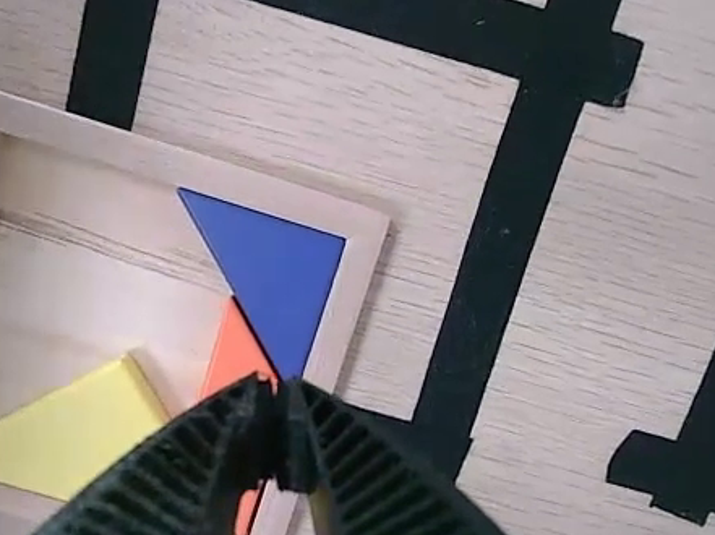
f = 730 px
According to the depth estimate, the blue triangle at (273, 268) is 20.6 centimeters from the camera.
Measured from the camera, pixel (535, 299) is 21.7 centimeters away.
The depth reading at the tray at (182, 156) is 20.1 centimeters.
